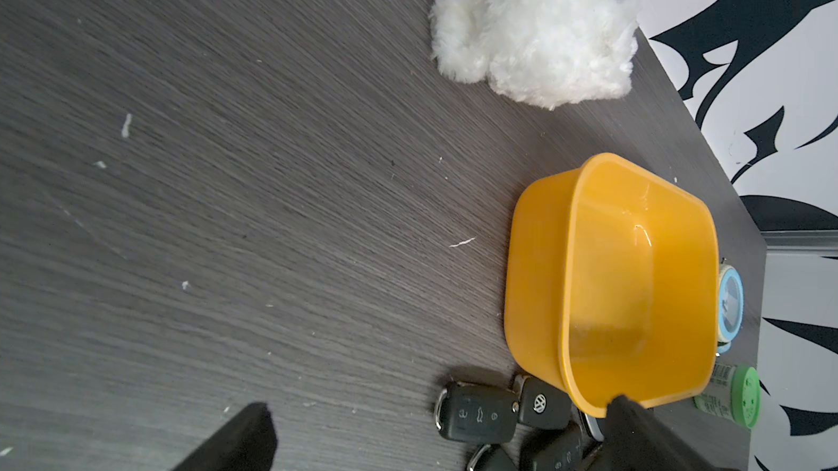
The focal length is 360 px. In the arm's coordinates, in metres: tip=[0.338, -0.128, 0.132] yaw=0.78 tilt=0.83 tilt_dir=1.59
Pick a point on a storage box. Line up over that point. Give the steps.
Storage box: at (629, 290)
Going straight down, the gripper lands at: (302, 343)
Gap right in the picture ≈ 0.321 m
Gap up in the picture ≈ 0.010 m
Picture right, in the arm's axes = (cos(yaw), sin(yaw)) = (cos(0.78), sin(0.78)) = (0.711, 0.703)
Picture up, in the arm's axes = (-sin(yaw), cos(yaw)) = (-0.703, 0.711)
Move = gap right · picture right + gap up · picture up = 0.321 · (0.711, 0.703) + 0.010 · (-0.703, 0.711) = (0.221, 0.233) m
Target = tip + move = (0.338, -0.128) + (0.221, 0.233) = (0.559, 0.105) m
Distance to move = √(0.221² + 0.233²) = 0.321 m
Lined up before moving (within 0.02 m)? 0.321 ≥ 0.02, so no
